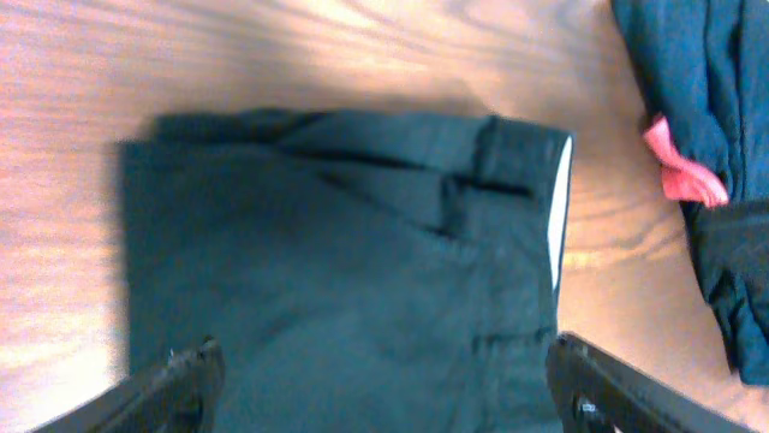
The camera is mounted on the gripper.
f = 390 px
Q1. tcp to the black cloth at (338, 230) along the approach axis, how far
I need it in cm. A rough figure will do. Number only.
A1. 14

Q2. Must the jaws be moved left so they line up with the black cloth at (338, 230)? True or false?
A2. True.

